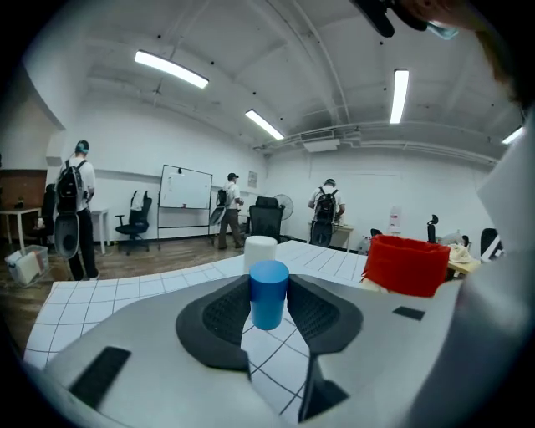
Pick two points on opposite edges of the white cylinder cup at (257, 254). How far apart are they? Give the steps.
Actual size ≈ 5.7 cm
Endpoints: (244, 254), (275, 254)
Size in pixels = 275 - 244 = 31 px
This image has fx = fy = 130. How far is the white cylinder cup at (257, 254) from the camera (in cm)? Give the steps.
Distance from the camera = focal length · actual size / size in pixels = 130 · 5.7 / 31 = 23.9 cm
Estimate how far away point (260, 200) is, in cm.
190.6
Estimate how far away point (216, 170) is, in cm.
326.9
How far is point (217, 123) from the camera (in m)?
2.843
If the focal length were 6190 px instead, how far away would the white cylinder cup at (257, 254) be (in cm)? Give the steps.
Distance from the camera = focal length · actual size / size in pixels = 6190 · 5.7 / 31 = 1138.2 cm
